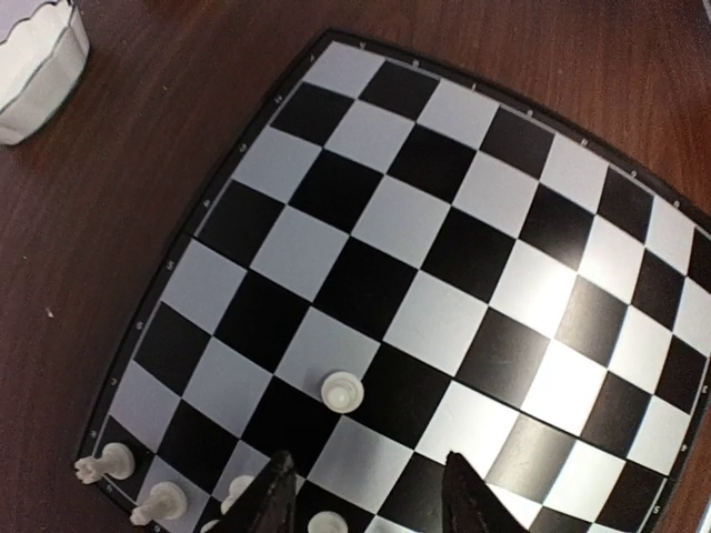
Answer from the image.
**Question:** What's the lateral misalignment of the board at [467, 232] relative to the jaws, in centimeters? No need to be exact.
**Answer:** 4 centimeters right

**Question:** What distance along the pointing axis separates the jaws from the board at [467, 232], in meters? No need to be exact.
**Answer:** 0.08 meters

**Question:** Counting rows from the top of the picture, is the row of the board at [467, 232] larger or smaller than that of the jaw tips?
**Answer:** smaller

